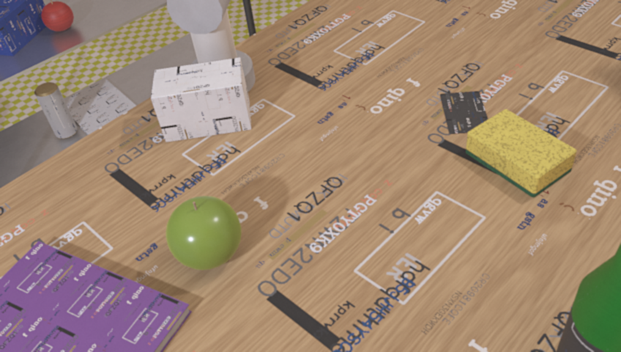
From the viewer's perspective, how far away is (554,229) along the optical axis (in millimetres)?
658

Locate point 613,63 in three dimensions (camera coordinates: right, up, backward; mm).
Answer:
(426, 158, -858)

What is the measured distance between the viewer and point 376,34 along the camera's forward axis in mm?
974

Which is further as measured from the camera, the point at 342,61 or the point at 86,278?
the point at 342,61

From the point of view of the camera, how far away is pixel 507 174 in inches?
27.97

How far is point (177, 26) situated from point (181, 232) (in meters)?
1.90

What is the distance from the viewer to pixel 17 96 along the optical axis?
2.13 metres

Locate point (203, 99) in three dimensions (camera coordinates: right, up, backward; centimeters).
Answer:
(-13.9, 9.9, -78.9)

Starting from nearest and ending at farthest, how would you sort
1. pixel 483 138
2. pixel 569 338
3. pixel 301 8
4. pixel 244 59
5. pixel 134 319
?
1. pixel 569 338
2. pixel 134 319
3. pixel 483 138
4. pixel 244 59
5. pixel 301 8

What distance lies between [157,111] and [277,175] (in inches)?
7.18

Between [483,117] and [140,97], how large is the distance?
1.02 m

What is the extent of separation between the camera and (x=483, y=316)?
59.2cm

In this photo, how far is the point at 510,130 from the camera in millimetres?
728

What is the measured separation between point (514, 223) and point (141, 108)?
543 millimetres

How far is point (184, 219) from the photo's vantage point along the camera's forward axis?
62.5 cm

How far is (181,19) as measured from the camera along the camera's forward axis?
797mm

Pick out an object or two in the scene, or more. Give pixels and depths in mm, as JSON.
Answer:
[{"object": "sponge", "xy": [520, 152], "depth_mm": 699}, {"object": "card", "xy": [463, 111], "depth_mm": 815}, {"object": "box", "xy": [201, 100], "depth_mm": 789}]

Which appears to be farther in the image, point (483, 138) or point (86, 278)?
point (483, 138)
